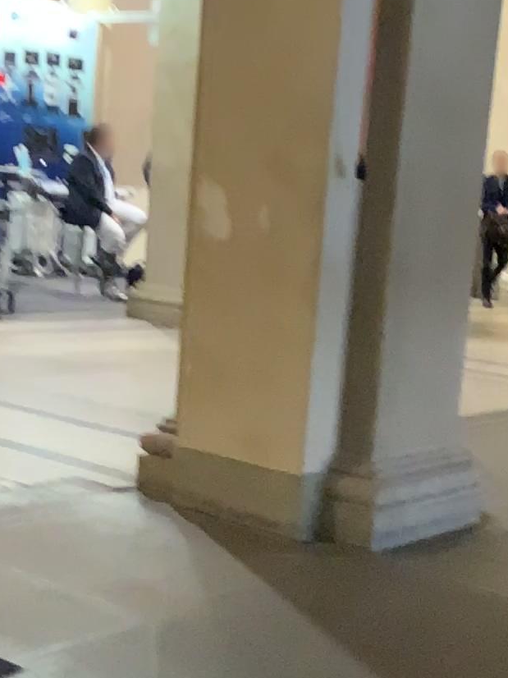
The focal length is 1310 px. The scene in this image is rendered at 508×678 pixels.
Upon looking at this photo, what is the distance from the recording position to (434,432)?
182 inches

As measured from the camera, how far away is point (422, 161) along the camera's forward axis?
4342 mm

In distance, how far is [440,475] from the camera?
461cm

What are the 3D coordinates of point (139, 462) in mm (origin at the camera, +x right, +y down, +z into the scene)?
(-420, 455, 4814)

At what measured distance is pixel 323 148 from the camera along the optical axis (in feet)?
13.8

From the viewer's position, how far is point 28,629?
3295mm

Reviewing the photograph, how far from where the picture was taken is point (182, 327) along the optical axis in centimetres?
465

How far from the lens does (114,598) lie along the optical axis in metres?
3.60

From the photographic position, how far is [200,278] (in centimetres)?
451

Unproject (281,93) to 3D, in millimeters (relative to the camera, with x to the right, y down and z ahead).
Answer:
(89, -798, 4295)

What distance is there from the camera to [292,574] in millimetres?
3986
